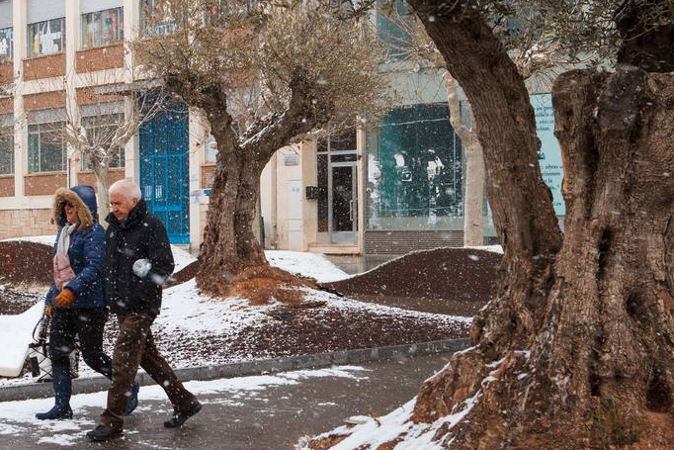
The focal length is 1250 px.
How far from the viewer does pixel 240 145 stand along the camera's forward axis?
54.3ft

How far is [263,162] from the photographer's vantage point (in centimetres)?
1696

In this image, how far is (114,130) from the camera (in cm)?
3680

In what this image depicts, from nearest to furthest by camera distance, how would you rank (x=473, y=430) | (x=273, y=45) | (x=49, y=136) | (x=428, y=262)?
(x=473, y=430), (x=273, y=45), (x=428, y=262), (x=49, y=136)

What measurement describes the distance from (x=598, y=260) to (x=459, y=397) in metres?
0.83

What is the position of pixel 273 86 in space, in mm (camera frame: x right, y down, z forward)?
(-897, -1938, 17603)

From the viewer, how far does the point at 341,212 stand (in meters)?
34.7

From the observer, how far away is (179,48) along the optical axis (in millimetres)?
16090

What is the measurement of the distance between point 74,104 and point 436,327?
25451 millimetres

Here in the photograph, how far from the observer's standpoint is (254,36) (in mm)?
16197

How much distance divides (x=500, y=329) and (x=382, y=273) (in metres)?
14.4

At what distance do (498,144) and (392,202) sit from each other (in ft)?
89.4

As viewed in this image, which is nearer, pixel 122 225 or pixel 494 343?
pixel 494 343

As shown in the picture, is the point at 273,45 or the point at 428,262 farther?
the point at 428,262

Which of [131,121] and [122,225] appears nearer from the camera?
[122,225]

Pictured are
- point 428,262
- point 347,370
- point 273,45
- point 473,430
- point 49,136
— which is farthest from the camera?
point 49,136

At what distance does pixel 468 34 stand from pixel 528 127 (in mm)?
513

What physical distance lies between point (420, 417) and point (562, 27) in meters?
2.83

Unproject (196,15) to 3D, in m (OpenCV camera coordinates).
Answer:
(-1.98, -2.94, 17.56)

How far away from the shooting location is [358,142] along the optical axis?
34067 mm

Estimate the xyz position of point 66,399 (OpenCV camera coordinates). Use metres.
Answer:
(-2.00, 1.29, 9.13)

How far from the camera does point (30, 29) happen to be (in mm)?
40340

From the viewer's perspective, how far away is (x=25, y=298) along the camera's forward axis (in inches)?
706
